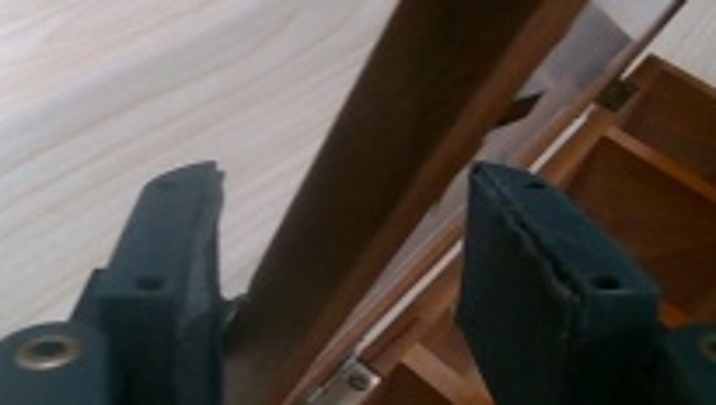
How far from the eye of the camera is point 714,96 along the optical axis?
0.988 feet

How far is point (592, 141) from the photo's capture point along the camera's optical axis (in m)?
0.258

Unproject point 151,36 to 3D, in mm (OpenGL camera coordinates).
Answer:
(-89, 71, -315)

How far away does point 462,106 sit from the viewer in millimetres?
63

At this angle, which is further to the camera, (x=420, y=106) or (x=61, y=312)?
(x=61, y=312)

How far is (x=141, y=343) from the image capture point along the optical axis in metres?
0.071

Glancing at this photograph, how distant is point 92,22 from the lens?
310 millimetres

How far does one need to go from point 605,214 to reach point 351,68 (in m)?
0.130

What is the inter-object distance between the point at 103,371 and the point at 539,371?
0.043 m

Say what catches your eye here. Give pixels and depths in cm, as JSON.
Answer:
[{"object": "hinge", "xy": [333, 399], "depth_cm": 16.4}]

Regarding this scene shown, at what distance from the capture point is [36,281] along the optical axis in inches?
8.58

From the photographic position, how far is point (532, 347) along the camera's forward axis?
81 millimetres

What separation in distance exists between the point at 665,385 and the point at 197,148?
22.8 cm

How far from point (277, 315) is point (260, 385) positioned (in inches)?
0.47

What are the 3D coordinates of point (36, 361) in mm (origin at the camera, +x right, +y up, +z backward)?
(-28, -14, -64)

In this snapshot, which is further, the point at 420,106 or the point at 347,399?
the point at 347,399

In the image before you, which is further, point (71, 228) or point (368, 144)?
point (71, 228)

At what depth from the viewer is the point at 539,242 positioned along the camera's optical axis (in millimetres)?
83
